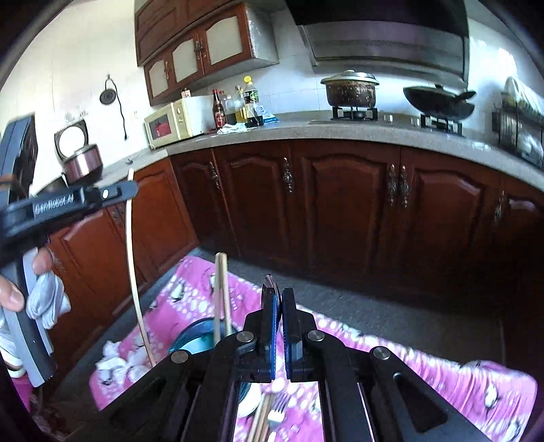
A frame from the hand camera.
<question>For this image, is pixel (206, 79) less than 1.7 m away from the camera?
(A) Yes (B) No</question>
<answer>(A)</answer>
<question>How far does pixel (332, 292) lie from the point of view of this shot?
(A) 0.633 m (B) 1.029 m</question>
<answer>(B)</answer>
<question>At what distance from the camera does pixel (398, 228) appear?
(A) 0.687 m (B) 0.320 m</question>
<answer>(A)</answer>
<question>Along the optical axis, what's the offset from pixel (420, 102) to pixel (168, 238)?
(A) 1.168 m (B) 0.683 m (C) 0.399 m</question>
<answer>(B)</answer>
<question>How far is pixel (297, 240) from me, looking through this camera?
(A) 0.982 m (B) 0.483 m (C) 0.237 m</question>
<answer>(A)</answer>
<question>For this image, determine the depth of pixel (110, 228).
(A) 0.411 m (B) 0.858 m (C) 1.792 m (D) 0.197 m</question>
<answer>(B)</answer>
<question>Estimate the real-world distance between pixel (332, 292) and pixel (420, 102).
(A) 0.991 m (B) 0.457 m (C) 0.673 m (D) 0.311 m</question>
<answer>(A)</answer>
